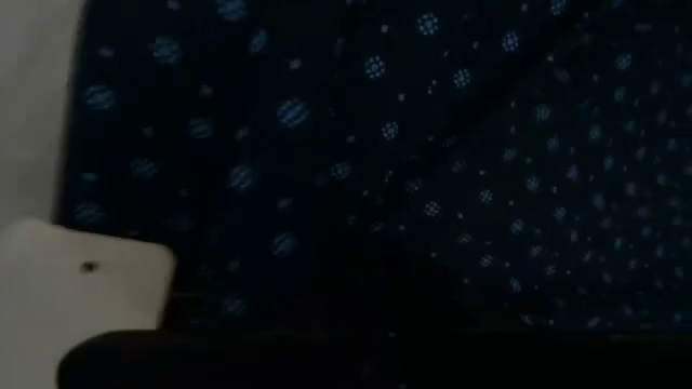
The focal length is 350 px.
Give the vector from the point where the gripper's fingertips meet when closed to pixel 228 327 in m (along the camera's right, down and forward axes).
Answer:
(-0.048, 0.022, 0.001)

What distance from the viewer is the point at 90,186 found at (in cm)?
9.4

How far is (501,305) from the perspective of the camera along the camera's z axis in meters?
0.15

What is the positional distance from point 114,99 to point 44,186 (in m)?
0.03

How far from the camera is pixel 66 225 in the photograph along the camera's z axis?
0.311 ft

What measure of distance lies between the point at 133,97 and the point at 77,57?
0.050 ft

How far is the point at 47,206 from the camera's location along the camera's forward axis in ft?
0.31

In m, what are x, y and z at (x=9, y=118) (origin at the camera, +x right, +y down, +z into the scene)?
(-0.084, -0.020, 0.085)

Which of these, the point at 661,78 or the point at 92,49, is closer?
the point at 92,49

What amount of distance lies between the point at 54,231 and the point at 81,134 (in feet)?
0.09

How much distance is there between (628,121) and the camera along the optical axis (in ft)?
0.49

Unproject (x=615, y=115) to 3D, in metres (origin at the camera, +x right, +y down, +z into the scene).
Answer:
(0.114, -0.036, 0.149)

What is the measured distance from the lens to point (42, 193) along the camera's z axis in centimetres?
9.2

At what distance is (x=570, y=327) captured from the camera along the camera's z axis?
16.6 cm

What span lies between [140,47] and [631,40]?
180 mm

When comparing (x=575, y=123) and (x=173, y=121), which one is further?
(x=575, y=123)

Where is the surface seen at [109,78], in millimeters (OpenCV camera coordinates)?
(-61, -31, 89)

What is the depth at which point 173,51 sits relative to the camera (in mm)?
91

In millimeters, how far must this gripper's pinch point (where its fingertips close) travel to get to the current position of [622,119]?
127

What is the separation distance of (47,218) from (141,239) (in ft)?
0.08

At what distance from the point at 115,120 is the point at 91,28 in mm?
22

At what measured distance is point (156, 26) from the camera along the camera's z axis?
3.48 inches

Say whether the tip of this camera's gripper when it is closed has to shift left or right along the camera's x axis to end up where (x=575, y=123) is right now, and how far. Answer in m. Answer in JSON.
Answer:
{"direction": "right", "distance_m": 0.084}

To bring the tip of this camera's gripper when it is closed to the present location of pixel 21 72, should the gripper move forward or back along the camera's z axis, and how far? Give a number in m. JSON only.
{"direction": "back", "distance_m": 0.025}

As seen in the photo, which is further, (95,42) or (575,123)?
(575,123)
